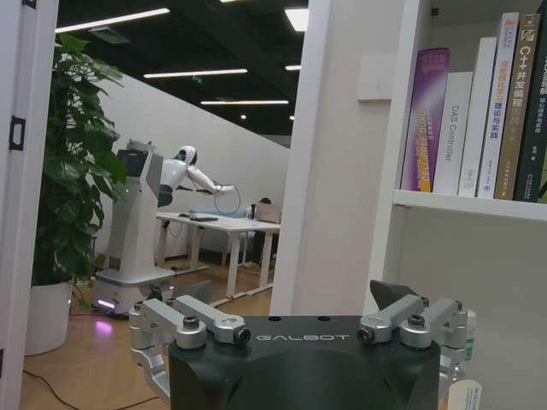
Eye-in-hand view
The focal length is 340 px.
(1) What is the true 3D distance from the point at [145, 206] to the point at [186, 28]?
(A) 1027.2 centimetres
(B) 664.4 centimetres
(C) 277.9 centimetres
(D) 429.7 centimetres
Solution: D
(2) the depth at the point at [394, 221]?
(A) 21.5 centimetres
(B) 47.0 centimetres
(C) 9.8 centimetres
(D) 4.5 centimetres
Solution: B
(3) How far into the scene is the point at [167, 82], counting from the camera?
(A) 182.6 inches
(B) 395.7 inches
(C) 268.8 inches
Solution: C
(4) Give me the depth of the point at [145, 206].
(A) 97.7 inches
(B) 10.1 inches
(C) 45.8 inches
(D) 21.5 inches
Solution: A
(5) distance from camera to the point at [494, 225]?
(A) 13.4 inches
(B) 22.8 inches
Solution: B
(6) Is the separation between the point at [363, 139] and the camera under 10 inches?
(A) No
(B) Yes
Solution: A
